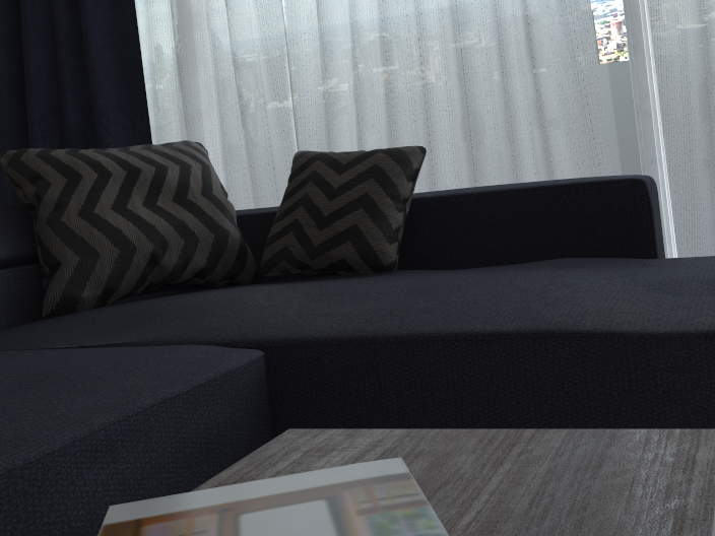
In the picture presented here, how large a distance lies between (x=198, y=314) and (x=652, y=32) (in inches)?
64.7

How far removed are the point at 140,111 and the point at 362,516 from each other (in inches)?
120

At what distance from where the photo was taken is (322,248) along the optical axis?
230 cm

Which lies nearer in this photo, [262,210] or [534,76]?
[262,210]

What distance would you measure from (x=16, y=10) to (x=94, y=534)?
9.87 ft

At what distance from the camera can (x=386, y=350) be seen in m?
1.57

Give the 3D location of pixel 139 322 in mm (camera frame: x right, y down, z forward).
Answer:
(-461, 111, 1981)

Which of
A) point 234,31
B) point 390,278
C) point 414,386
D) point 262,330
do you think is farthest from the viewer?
point 234,31

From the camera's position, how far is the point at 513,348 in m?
1.47

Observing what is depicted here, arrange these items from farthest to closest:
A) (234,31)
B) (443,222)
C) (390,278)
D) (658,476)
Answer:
(234,31) → (443,222) → (390,278) → (658,476)

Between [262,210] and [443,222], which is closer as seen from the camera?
[443,222]

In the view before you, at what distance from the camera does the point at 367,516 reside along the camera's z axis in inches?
24.1

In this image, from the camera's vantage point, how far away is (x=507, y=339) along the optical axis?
4.84 feet

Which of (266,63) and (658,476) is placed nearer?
(658,476)

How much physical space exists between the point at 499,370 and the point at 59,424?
26.3 inches

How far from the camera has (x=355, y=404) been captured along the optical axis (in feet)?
5.27

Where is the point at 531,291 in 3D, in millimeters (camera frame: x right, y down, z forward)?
(331, 45, 1706)

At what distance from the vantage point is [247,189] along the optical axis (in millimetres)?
3401

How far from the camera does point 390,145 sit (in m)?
3.07

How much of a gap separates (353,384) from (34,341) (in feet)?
2.46

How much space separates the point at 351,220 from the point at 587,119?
980 millimetres

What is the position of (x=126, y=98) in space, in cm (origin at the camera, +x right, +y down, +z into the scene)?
(-89, -65, 348)

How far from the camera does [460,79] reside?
2.93 metres
